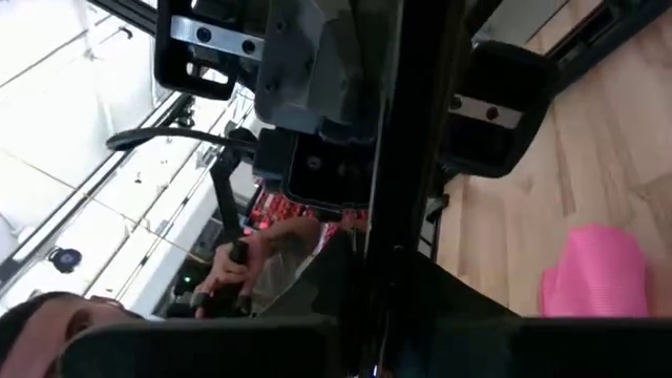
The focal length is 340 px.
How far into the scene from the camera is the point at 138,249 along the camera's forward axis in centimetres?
310.0

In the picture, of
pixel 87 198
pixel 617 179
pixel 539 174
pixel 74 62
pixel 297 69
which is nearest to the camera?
pixel 297 69

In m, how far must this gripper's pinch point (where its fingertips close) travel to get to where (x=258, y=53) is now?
0.105

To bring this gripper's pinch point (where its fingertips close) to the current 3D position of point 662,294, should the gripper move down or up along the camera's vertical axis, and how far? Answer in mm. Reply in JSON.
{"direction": "down", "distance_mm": 54}

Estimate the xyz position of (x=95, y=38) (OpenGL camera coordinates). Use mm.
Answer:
(-1726, 1091, -2454)

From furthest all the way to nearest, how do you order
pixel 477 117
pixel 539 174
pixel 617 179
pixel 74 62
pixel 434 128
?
pixel 74 62 → pixel 539 174 → pixel 617 179 → pixel 477 117 → pixel 434 128

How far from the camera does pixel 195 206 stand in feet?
11.204

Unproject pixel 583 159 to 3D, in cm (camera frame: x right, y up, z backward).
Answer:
(26.1, 3.1, -35.4)

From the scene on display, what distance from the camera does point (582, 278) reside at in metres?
0.253

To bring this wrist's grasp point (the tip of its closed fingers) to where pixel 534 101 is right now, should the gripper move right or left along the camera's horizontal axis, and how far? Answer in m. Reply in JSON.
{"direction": "right", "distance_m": 0.088}

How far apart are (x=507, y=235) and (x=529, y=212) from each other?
0.037 m

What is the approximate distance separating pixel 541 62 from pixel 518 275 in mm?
271

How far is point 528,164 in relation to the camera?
434 millimetres

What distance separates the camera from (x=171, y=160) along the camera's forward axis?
11.146 ft

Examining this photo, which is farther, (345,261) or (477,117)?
(477,117)

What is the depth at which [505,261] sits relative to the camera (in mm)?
389

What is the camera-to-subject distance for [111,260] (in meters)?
2.999

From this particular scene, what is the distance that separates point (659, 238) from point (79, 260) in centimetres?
356.7

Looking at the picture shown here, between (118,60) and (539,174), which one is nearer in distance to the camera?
(539,174)

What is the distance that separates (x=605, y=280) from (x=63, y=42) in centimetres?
305.4

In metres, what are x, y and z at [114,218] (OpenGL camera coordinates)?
(-1.949, -0.268, -3.030)

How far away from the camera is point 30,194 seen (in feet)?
8.121

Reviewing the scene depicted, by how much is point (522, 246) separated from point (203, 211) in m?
3.406

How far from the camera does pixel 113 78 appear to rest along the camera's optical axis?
2723mm

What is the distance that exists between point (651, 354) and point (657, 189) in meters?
0.326

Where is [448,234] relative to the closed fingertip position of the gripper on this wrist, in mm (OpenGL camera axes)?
(170, -53, -425)

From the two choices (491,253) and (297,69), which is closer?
(297,69)
